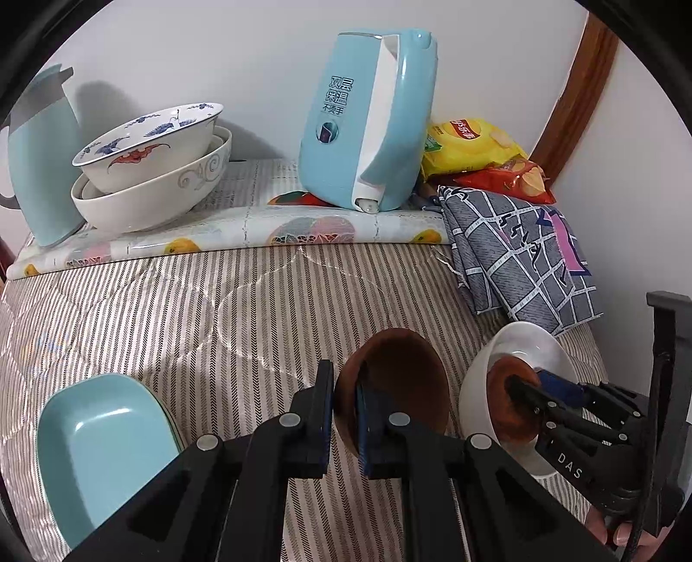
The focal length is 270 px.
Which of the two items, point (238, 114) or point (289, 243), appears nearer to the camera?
point (289, 243)

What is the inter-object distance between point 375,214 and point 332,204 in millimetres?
63

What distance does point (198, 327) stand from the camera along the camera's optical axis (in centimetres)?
19.0

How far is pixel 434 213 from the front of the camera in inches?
11.03

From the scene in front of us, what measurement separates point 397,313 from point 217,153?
0.736 ft

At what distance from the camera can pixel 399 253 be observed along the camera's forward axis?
0.898ft

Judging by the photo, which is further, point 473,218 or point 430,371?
point 473,218

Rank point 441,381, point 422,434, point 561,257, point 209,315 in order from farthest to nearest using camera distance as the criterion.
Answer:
point 561,257 → point 209,315 → point 441,381 → point 422,434

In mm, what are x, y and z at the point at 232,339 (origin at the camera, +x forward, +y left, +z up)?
(191, 84, -30)

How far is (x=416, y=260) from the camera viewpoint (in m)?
0.27

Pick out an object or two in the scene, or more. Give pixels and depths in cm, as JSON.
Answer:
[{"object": "striped bedding", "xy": [173, 302], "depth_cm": 19.6}]

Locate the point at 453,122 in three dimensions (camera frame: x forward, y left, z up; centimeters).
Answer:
(31.4, -17.0, 27.3)

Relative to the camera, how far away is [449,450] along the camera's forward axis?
0.07 metres

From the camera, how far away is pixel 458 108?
0.33 m

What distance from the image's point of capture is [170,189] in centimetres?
17.6

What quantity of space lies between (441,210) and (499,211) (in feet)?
0.23

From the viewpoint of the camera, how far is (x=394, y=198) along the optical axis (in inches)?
10.98

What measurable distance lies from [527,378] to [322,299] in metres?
0.18
